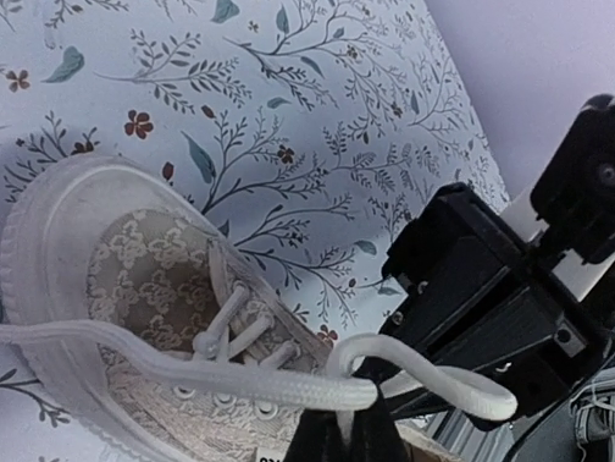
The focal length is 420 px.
the shoe near (106, 248) lateral offset from jaws: Left: 3.2 inches
the small white label near (269, 460) L-R distance from jaws: Left: 1.1 inches
forward reach from fingertips to the small white label near (269, 460): 0.4 inches
the shoe near (106, 248) approach depth from the jaw tips: 1.5 inches
the shoe near (106, 248) height off gripper centerline, wrist view: Up: 0.6 inches
